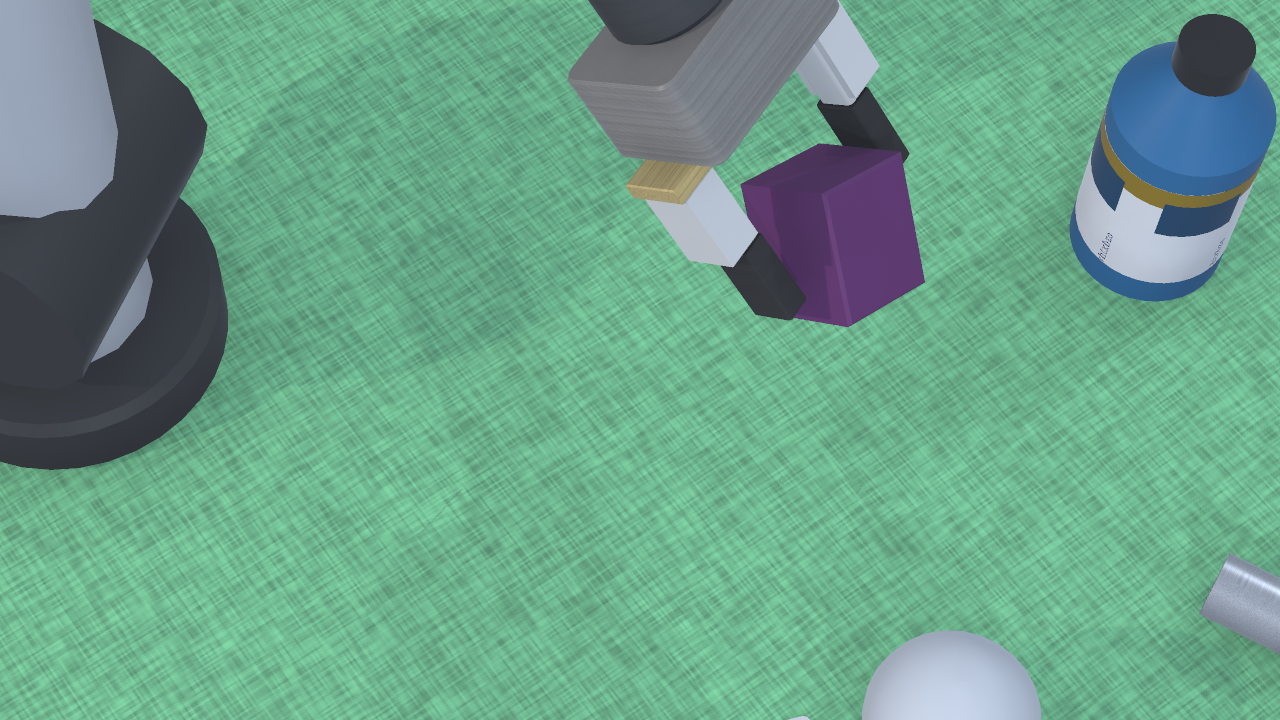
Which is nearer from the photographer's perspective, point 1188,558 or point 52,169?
point 52,169

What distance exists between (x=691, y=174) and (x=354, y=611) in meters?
0.328

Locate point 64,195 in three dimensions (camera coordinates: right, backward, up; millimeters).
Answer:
(-207, -938, 59)

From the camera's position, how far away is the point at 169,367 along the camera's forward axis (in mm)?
1035

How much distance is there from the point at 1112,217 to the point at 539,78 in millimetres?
261

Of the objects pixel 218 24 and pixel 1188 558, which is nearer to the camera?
pixel 1188 558

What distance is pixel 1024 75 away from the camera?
1.163 meters

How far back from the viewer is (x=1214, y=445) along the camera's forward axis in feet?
3.520

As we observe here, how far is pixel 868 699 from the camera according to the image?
96.7 cm

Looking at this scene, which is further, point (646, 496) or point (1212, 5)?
point (1212, 5)

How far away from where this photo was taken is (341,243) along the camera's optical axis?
1108mm

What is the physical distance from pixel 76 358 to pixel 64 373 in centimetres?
1.8

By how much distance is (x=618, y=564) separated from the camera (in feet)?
3.404

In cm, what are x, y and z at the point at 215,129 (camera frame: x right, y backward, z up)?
(-18.5, -113.4, 10.0)

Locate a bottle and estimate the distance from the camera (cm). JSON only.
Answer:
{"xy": [1173, 162], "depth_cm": 102.3}

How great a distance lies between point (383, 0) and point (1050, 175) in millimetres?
307

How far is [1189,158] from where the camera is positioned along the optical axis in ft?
3.351

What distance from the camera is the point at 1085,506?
3.468ft
